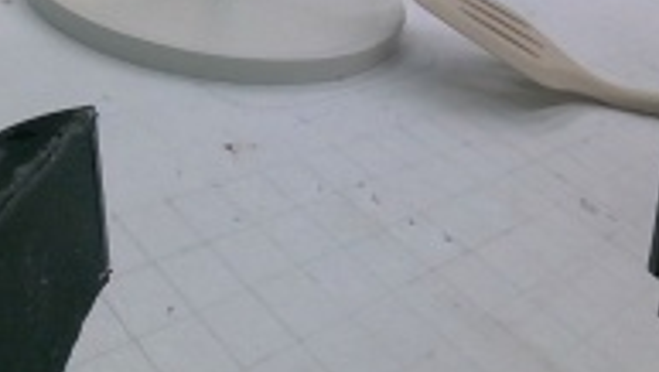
Query: What's the depth of the spatula at (537, 49) in this frame?
Result: 379 mm
Query: the point at (172, 175) or the point at (565, 76) nearer to camera
Result: The point at (172, 175)
Query: The point at (203, 353) closer than the point at (647, 288)? True or false?
Result: True
Query: The point at (63, 168) and the spatula at (537, 49): distance?
Result: 330 mm
Query: What depth does the camera see the point at (63, 168) at?
Result: 88 mm
Query: What's the range from the camera to the point at (404, 107)?
Result: 345 mm
Query: What depth would a depth sensor at the camera report for the point at (602, 175)?
Result: 329 mm
